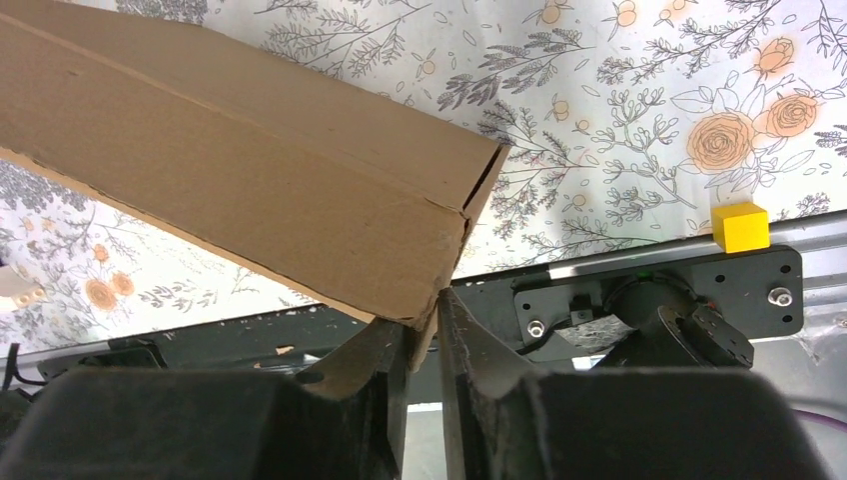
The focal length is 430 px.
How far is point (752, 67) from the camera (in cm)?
26.9
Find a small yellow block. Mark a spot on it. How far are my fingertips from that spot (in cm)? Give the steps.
Where the fingertips would meet: at (425, 298), depth ≈ 14.9 cm
Small yellow block: at (739, 220), depth ≈ 28.0 cm
Ahead = object depth - fingertip depth = 28.0 - 14.9 = 13.1 cm
Right of the fingertips ≈ 20.5 cm
Down from the fingertips ≈ -3.4 cm
Total distance = √(ahead² + right² + down²) = √(13.1² + 20.5² + (-3.4)²) = 24.6 cm
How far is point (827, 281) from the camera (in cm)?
30.2
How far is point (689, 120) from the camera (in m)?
0.288
